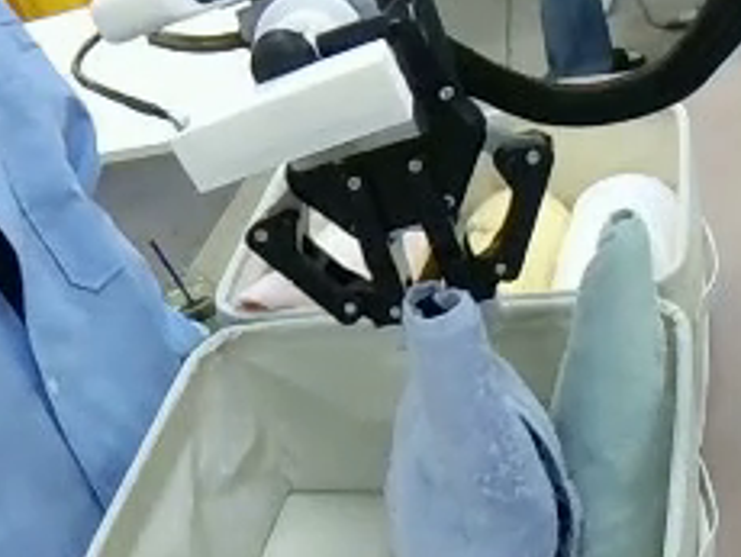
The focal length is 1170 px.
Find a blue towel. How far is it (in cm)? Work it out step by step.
Pixel: (484, 513)
Opposite edges: (394, 452), (558, 452)
Apparent span = 558 - 394 = 164 px
True span: about 7.3 cm
Depth = focal length * true span / apparent span = 1170 * 7.3 / 164 = 52.1 cm
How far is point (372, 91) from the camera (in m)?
0.344
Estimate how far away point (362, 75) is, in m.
0.342
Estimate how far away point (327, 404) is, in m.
0.694
